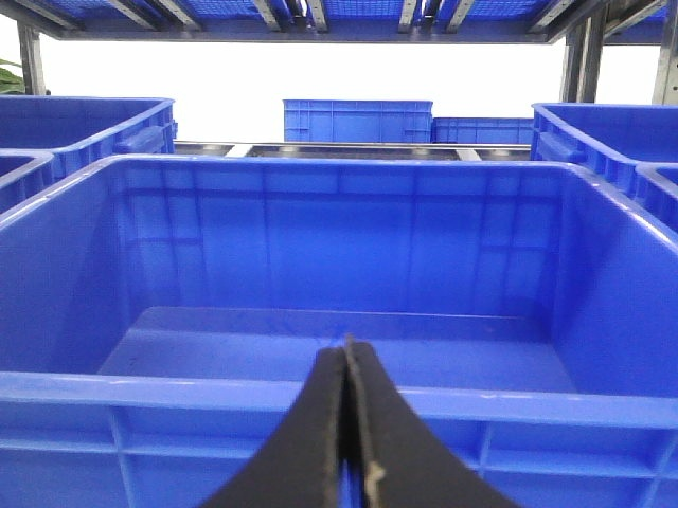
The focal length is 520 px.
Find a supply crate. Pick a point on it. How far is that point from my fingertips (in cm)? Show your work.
Where the fingertips would meet: pixel (349, 384), depth ≈ 11.7 cm
Supply crate: pixel (311, 121), depth ≈ 151.5 cm
Ahead = object depth - fingertip depth = 151.5 - 11.7 = 139.8 cm
Right of the fingertips ≈ -7.2 cm
Down from the fingertips ≈ -38.3 cm
Straight-line distance = √(ahead² + right² + down²) = √(139.8² + (-7.2)² + (-38.3)²) = 145.1 cm
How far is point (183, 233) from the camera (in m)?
0.503
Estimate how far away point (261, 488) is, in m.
0.065
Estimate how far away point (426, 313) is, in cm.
52.6
